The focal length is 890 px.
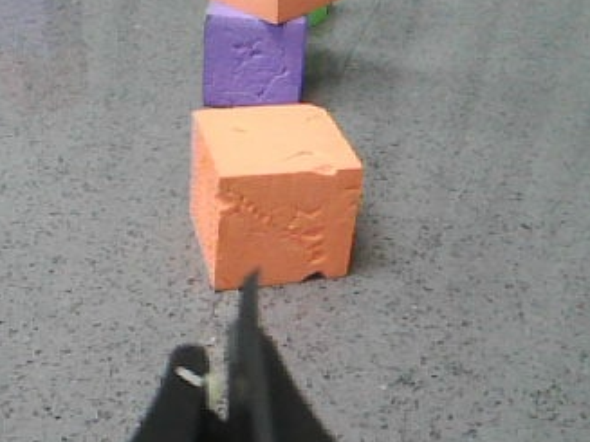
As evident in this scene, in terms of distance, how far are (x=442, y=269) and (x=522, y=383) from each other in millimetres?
73

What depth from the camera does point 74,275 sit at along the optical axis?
0.39 meters

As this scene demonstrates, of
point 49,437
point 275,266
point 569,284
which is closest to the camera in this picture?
point 49,437

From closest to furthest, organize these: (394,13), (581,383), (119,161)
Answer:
(581,383), (119,161), (394,13)

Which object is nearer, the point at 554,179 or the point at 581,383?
the point at 581,383

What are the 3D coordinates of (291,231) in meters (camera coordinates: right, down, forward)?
(-0.002, 0.005, 0.384)

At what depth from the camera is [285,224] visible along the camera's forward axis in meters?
0.38

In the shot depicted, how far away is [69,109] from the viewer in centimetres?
52.0

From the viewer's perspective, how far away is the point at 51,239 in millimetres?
412

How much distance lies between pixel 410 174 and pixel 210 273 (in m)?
0.14

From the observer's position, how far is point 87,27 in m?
0.62

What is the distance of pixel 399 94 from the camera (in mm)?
570

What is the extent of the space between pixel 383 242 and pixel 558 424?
12.1 centimetres

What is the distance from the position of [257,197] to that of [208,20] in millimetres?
175

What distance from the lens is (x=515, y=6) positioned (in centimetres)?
71.4

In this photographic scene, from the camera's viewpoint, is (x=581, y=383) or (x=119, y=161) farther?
(x=119, y=161)

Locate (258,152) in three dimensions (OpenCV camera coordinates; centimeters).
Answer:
(-1.5, -2.9, 37.8)

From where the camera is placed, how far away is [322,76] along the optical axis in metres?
0.58

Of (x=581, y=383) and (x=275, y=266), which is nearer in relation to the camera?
(x=581, y=383)

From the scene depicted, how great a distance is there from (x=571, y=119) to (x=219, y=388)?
494 mm

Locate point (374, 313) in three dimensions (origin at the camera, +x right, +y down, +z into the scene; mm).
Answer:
(34, 39, 391)

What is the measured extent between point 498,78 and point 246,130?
0.27 metres

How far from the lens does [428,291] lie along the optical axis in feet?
1.33
